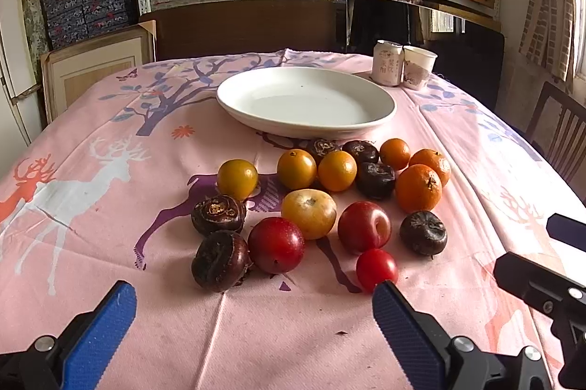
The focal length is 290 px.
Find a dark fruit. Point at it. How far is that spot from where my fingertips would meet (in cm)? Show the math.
Where the fingertips would meet: at (252, 278), depth ≈ 13.1 cm
Dark fruit: at (222, 260), depth ≈ 17.5 cm
Ahead = object depth - fingertip depth = 17.5 - 13.1 = 4.4 cm
Right of the fingertips ≈ -1.9 cm
Down from the fingertips ≈ 0.0 cm
Distance = √(ahead² + right² + down²) = √(4.4² + (-1.9)² + 0.0²) = 4.8 cm
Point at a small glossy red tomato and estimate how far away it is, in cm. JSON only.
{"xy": [375, 266], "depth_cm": 17.3}
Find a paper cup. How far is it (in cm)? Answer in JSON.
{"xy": [419, 59], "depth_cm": 44.5}
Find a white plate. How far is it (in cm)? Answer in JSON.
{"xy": [289, 102], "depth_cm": 41.8}
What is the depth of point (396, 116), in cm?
39.4
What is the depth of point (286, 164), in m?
0.254
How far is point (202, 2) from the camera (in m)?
1.067
